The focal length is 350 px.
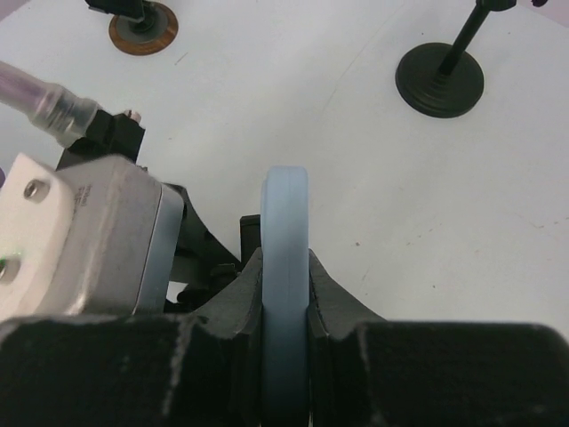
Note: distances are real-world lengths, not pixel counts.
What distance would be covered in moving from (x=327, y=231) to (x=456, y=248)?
0.144 meters

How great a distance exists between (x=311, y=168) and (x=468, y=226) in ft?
0.625

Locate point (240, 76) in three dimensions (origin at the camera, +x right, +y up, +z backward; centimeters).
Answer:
(-6.3, 18.2, -45.4)

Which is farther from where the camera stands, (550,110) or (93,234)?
(550,110)

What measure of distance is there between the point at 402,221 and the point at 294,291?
327 millimetres

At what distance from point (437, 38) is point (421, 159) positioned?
196mm

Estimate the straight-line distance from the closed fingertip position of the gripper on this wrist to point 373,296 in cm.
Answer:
24.3

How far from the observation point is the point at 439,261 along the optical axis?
37.7 centimetres

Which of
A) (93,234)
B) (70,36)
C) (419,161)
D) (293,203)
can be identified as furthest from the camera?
(70,36)

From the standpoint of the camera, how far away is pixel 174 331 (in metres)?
0.037

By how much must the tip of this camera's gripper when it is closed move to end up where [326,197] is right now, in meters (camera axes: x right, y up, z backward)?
(0.045, 0.038, -0.251)

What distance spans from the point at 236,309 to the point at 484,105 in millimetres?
480

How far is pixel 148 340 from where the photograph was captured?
3.3cm

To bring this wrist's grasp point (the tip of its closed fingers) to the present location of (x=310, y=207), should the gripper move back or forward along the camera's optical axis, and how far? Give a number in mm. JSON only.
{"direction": "forward", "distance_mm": 246}

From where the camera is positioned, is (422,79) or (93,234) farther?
(422,79)

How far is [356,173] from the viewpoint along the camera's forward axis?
1.348 ft

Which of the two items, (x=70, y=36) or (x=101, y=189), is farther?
(x=70, y=36)

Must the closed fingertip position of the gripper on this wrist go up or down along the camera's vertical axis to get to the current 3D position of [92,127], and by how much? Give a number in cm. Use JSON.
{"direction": "up", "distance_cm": 4.0}

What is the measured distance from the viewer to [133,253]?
8.6 centimetres

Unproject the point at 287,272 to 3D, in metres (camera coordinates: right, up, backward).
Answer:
(0.000, -0.015, -0.092)

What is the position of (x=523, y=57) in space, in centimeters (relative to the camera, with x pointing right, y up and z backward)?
(32.3, 21.8, -47.3)

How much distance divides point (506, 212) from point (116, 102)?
1.614 feet

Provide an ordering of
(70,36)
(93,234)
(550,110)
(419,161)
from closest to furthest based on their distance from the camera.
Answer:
(93,234) → (419,161) → (550,110) → (70,36)

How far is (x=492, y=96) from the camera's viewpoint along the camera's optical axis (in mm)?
450

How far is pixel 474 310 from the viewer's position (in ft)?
1.183

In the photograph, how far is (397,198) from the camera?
401 mm

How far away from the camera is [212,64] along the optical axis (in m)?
0.461
